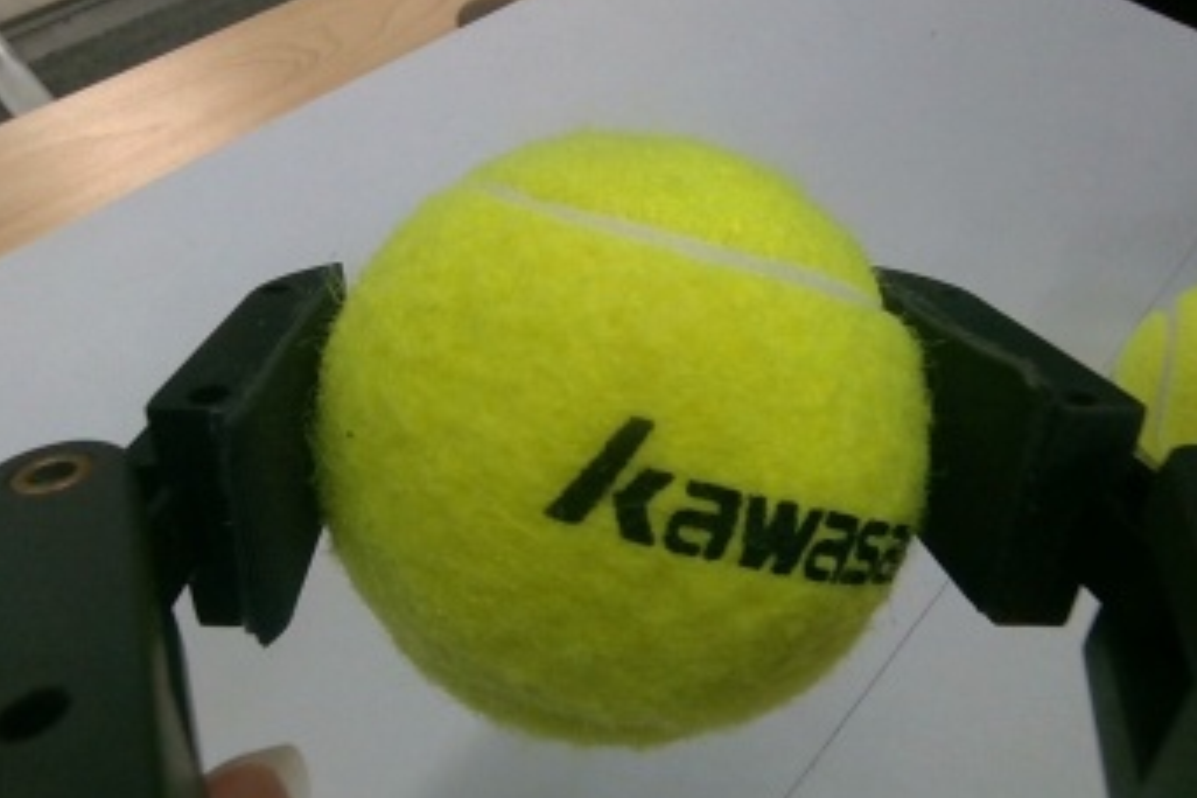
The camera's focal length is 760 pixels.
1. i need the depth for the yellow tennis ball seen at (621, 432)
6.9 centimeters
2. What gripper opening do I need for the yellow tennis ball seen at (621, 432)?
6.5 centimeters
